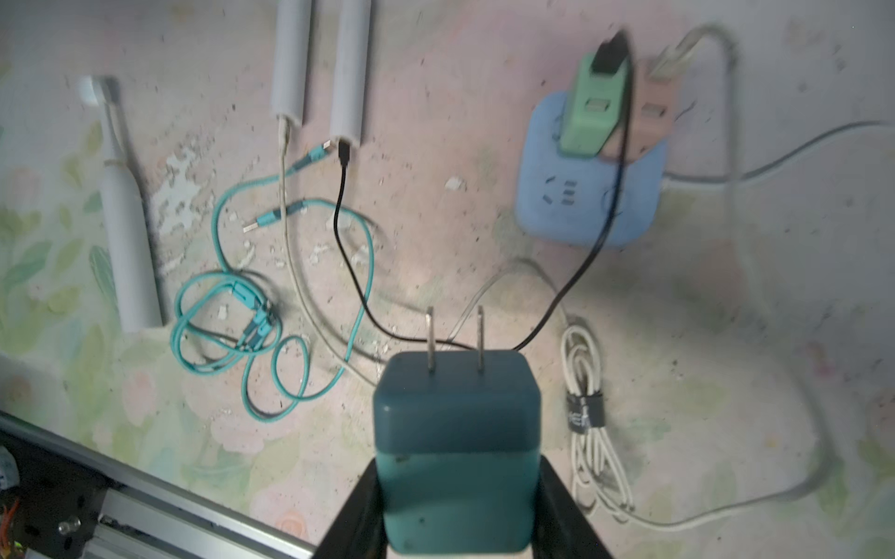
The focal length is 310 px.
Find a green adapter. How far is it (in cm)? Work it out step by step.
Pixel: (592, 111)
Opposite edges: (571, 90), (622, 101)
Span in pixels = √((622 − 571)² + (101 − 90)²) = 52 px
True span ≈ 2.9 cm
Distance = focal length × true span / span in pixels = 310 × 2.9 / 52 = 17.3 cm
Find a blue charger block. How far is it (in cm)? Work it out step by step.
Pixel: (455, 418)
Opposite edges: (376, 454), (539, 450)
Span in pixels = √((539 − 376)² + (454 − 450)²) = 163 px
True span ≈ 4.0 cm
Distance = focal length × true span / span in pixels = 310 × 4.0 / 163 = 7.6 cm
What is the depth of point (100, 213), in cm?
28.8
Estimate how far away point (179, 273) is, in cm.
27.9
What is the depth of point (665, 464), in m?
0.238
